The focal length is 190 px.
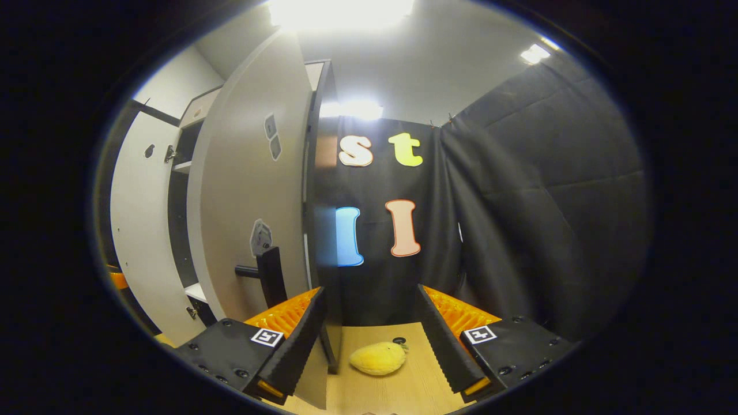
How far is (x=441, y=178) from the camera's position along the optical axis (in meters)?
1.039

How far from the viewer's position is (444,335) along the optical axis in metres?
0.070

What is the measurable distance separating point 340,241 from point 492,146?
0.865m

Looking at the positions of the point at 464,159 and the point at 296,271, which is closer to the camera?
the point at 296,271

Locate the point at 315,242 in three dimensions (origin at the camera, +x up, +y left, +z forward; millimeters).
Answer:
(-63, 100, 320)

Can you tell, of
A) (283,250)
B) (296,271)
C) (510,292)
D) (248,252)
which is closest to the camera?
(248,252)

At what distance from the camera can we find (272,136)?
17.6 cm

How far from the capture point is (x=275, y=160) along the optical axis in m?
0.194

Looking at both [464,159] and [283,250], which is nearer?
[283,250]

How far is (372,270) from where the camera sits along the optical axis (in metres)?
0.837

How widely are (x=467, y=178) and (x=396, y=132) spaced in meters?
0.561

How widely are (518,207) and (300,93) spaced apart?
784mm

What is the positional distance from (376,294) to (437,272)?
356mm

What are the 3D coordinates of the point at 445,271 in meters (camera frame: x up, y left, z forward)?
(-0.374, -0.418, 0.895)

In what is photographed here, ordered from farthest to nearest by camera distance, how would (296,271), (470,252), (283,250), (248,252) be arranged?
(470,252) > (296,271) > (283,250) > (248,252)

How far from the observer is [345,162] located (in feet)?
2.930

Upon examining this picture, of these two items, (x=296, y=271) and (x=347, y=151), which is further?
(x=347, y=151)

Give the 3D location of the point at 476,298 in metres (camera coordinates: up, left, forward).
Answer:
(-0.503, -0.546, 0.716)

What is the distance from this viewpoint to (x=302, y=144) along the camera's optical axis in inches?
11.65

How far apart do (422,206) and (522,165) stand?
1.923 ft

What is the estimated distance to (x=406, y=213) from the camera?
0.923m

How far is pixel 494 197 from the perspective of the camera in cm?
67.2

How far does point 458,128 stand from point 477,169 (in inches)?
14.34
